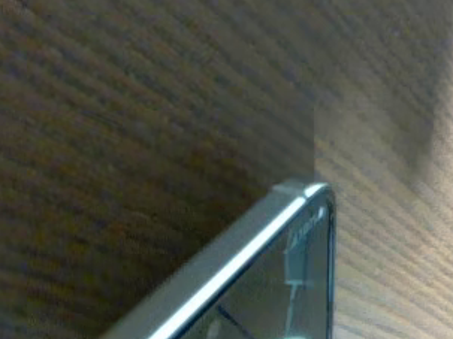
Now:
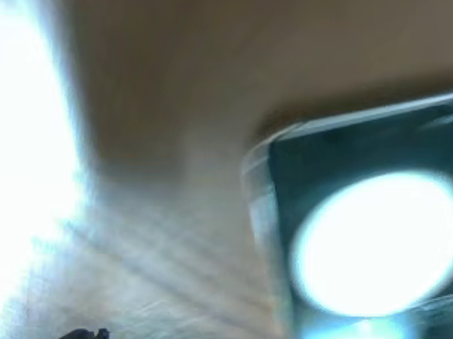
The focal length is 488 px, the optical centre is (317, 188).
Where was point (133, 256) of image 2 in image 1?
out of view
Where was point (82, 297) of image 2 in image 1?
out of view
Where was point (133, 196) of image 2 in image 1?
out of view
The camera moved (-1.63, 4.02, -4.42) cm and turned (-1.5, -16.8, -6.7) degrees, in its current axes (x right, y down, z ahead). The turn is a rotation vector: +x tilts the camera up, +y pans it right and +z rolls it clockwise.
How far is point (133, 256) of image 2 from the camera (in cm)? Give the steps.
Match in image 1: out of view, so can't triangulate
Depth ≈ 14.8 cm
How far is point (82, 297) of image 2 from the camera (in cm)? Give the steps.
Match in image 1: out of view, so can't triangulate
Depth ≈ 15.0 cm
